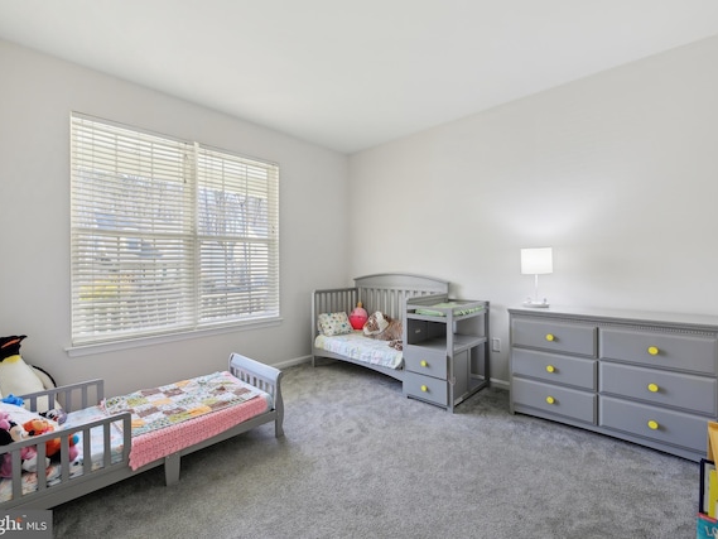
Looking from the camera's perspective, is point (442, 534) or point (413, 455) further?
point (413, 455)

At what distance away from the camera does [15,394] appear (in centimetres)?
212

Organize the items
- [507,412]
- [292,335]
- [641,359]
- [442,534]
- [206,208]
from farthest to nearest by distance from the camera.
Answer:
[292,335] → [206,208] → [507,412] → [641,359] → [442,534]

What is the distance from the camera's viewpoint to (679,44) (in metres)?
2.27

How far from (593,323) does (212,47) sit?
320 centimetres

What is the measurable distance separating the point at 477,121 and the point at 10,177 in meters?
3.74

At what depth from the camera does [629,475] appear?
1.83 metres

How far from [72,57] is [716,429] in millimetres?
4294

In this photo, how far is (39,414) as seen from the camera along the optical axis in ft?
6.55

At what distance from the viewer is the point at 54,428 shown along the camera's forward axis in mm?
1769

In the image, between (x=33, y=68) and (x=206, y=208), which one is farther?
(x=206, y=208)

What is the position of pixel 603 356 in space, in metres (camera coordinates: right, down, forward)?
(1.64, 0.58, 2.21)

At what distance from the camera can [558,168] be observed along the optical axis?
9.28 feet

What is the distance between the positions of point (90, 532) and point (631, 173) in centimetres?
388

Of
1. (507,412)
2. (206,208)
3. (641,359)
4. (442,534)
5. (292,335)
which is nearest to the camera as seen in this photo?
(442,534)

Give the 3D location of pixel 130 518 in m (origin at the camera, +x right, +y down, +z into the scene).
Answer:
(-1.07, 1.17, 1.63)

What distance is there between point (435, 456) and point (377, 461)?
0.36 meters

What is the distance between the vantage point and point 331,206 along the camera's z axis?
14.4ft

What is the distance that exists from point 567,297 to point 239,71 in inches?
126

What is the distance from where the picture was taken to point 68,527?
1.57 meters

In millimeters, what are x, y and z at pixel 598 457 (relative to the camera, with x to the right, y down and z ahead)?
(1458, 1140, 2009)

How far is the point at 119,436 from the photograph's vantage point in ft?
6.12

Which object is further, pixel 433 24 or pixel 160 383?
pixel 160 383
